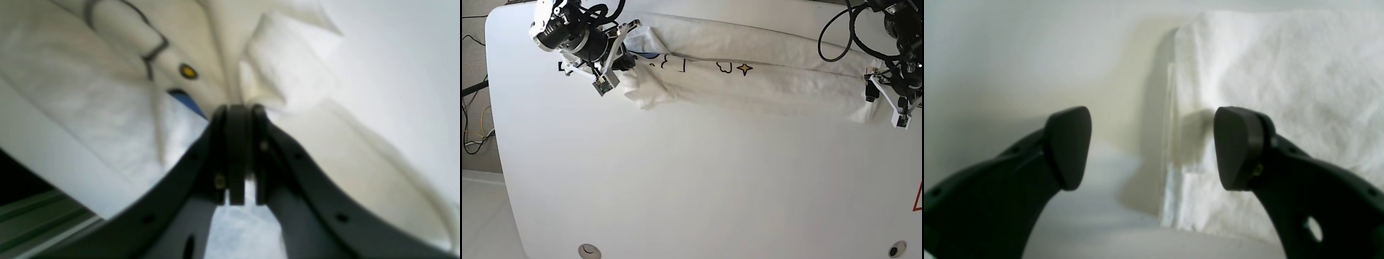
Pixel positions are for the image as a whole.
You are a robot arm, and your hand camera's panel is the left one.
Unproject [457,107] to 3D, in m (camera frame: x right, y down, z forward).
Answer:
(0.146, -0.014, 0.141)

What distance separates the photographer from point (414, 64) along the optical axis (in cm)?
14.4

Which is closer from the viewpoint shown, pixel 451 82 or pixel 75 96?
pixel 451 82

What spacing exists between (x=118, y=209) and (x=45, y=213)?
11.7cm

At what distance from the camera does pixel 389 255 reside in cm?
4.4

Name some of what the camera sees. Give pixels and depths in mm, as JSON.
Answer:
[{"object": "shirt", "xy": [99, 87], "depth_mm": 190}]

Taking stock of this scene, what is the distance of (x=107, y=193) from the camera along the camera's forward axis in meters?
0.194

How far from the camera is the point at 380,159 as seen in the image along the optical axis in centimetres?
14.3

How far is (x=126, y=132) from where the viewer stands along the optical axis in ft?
0.614

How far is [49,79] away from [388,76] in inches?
9.93

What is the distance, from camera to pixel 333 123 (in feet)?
0.484

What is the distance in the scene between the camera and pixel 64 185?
0.663ft

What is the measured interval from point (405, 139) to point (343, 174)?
48mm

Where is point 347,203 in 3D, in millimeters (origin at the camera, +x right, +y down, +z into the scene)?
(31, 20, 61)

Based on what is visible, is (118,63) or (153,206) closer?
(153,206)

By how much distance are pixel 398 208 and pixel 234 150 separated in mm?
124

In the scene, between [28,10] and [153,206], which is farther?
[28,10]

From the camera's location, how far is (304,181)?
6.9 centimetres
